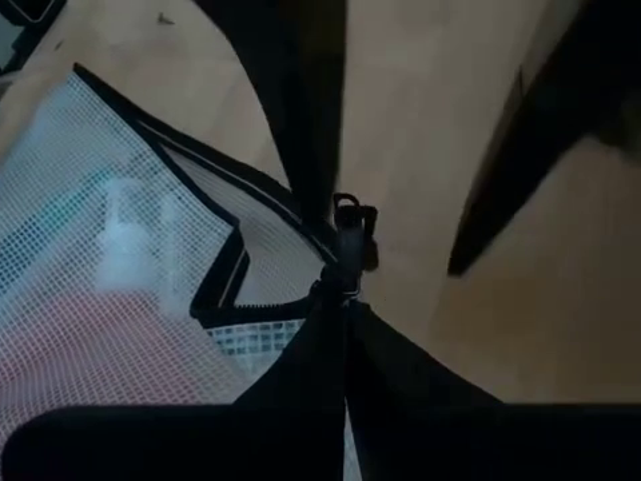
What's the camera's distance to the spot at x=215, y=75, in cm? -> 31.0 centimeters
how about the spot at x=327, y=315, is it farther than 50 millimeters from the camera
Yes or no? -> yes
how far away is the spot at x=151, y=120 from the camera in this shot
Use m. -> 0.305 meters
